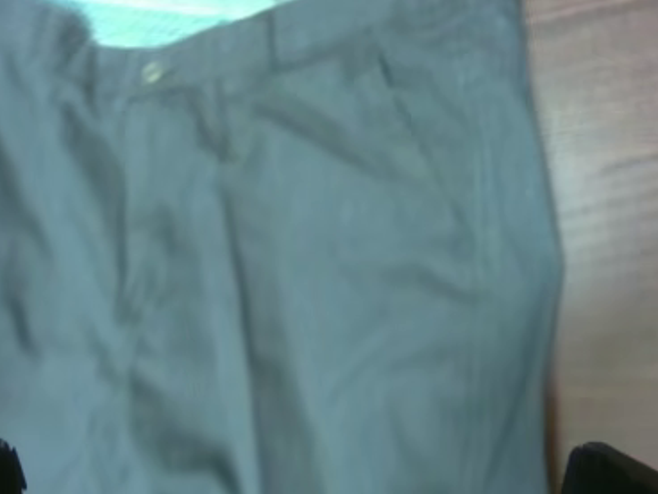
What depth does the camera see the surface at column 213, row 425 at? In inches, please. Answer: 16.2
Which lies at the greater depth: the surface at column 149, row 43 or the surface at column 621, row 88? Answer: surface at column 149, row 43
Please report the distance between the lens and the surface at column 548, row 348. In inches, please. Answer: 13.6
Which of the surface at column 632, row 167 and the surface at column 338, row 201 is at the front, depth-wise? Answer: surface at column 632, row 167
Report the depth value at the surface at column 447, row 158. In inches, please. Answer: 14.5
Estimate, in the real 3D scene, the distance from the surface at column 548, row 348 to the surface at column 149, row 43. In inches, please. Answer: 14.0
